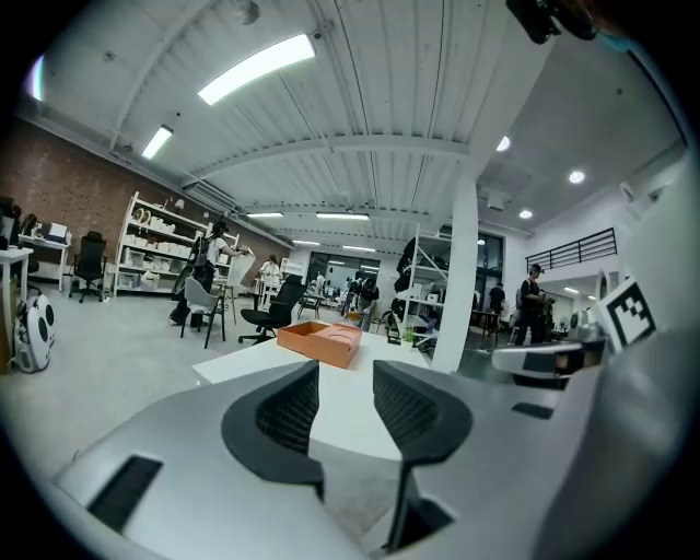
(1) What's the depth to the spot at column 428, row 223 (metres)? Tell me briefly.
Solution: Looks like 3.43 m.
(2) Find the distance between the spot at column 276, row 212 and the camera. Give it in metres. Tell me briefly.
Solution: About 3.92 m from the camera.
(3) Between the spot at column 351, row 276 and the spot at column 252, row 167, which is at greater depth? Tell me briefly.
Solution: The spot at column 351, row 276, I'd say.
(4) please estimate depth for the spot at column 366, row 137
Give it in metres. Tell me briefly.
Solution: Approximately 1.71 m.
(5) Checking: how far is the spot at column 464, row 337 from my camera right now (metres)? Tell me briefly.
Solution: It's roughly 1.63 m from the lens.
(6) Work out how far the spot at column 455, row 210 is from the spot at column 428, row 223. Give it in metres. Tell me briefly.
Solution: My estimate is 1.65 m.
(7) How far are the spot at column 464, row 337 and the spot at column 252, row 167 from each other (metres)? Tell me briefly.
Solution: I'd say 4.44 m.
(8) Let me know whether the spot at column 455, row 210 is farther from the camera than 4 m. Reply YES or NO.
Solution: NO
